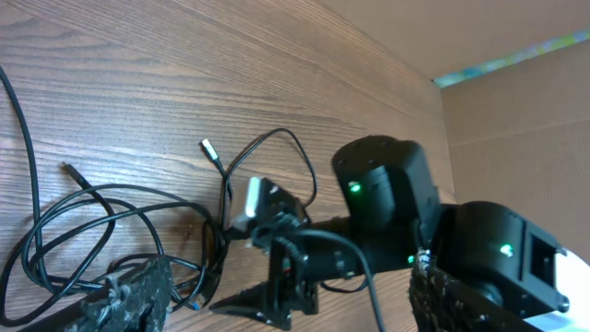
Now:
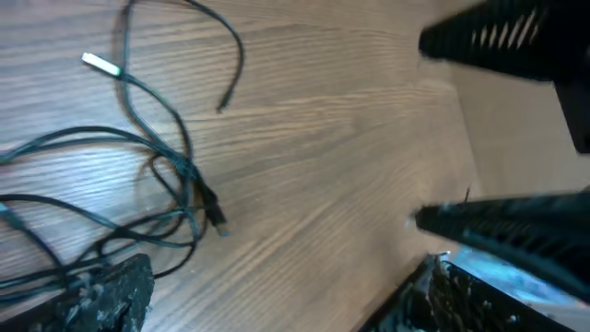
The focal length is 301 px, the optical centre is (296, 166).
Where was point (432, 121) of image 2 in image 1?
hidden
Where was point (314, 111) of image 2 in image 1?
[333, 187]
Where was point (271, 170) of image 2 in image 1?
hidden
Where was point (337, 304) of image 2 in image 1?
out of view
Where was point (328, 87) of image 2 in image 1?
hidden
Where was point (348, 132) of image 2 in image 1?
hidden
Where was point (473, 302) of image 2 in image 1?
on the gripper
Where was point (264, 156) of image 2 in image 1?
hidden
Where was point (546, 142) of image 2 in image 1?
hidden
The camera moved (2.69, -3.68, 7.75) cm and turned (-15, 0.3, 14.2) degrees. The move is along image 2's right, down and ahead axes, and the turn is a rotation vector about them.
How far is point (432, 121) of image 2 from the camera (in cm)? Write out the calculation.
Match in image 1: hidden, so can't triangulate
Depth: about 75.0 cm
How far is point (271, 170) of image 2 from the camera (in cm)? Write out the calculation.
Match in image 1: hidden, so can't triangulate
Depth: about 40.2 cm
